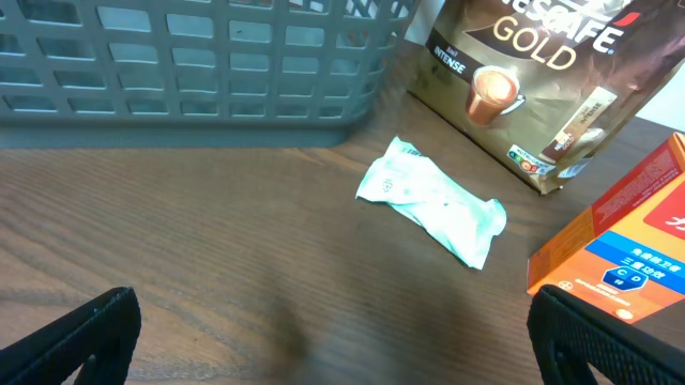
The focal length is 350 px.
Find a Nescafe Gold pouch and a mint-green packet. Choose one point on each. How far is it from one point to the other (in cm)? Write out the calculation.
Nescafe Gold pouch: pixel (535, 74), depth ≈ 32.9 cm
Mint-green packet: pixel (435, 209), depth ≈ 28.4 cm
Difference in the image plane ≈ 16.7 cm
Depth difference = 32.9 - 28.4 = 4.5 cm
Straight-line distance = √(difference in the image plane² + depth difference²) = √(16.7² + 4.5²) = 17.3 cm
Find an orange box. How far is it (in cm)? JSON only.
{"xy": [632, 246], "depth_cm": 21.5}
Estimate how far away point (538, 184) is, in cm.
35.6
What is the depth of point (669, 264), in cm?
21.0
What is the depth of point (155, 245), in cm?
24.1
